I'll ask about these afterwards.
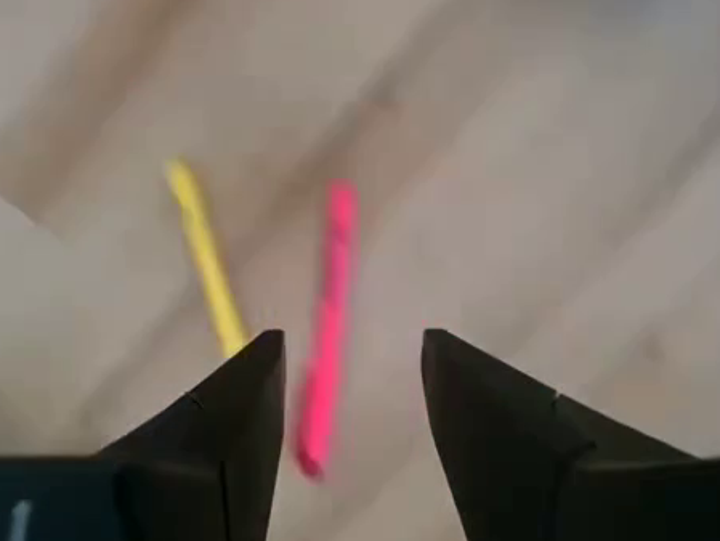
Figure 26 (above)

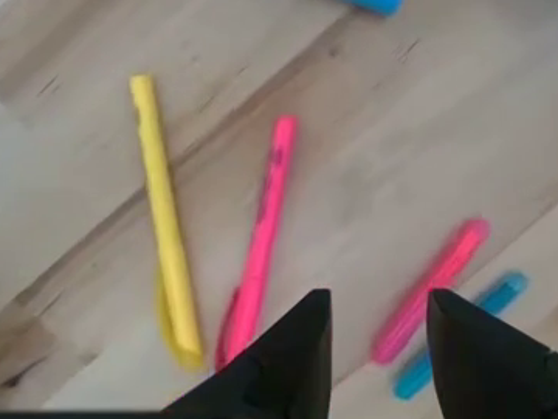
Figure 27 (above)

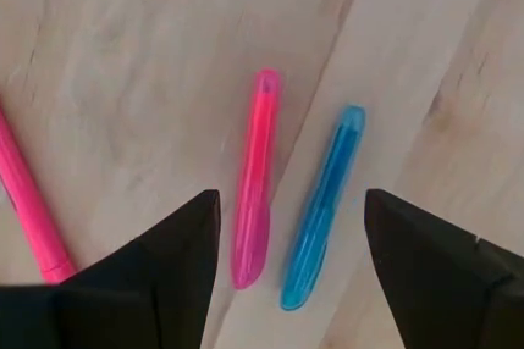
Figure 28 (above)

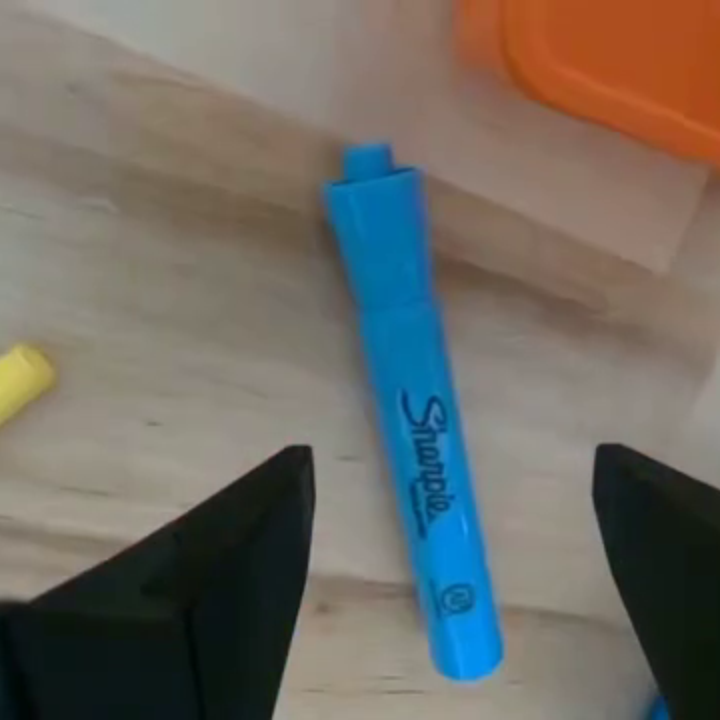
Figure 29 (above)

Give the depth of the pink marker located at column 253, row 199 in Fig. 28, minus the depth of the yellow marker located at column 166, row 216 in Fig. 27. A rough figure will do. -7 centimetres
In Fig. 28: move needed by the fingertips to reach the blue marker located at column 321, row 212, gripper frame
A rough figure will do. Right by 1 centimetre, down by 3 centimetres, forward by 4 centimetres
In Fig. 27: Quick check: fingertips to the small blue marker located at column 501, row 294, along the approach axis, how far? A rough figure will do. 13 centimetres
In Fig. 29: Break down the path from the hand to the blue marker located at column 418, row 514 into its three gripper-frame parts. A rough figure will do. Left by 1 centimetre, down by 2 centimetres, forward by 2 centimetres
